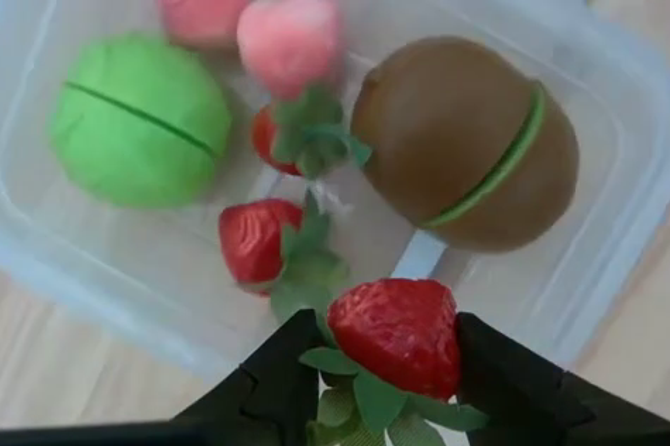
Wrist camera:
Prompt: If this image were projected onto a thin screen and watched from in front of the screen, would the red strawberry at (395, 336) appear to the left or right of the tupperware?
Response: left

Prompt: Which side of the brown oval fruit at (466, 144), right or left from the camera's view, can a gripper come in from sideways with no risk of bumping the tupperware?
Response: left

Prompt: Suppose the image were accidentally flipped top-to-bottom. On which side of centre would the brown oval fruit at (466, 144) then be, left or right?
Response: right

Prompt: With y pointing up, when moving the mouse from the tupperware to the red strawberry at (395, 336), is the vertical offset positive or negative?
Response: negative

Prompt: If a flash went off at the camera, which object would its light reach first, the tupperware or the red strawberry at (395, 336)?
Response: the red strawberry

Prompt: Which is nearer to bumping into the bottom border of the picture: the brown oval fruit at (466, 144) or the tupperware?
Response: the tupperware

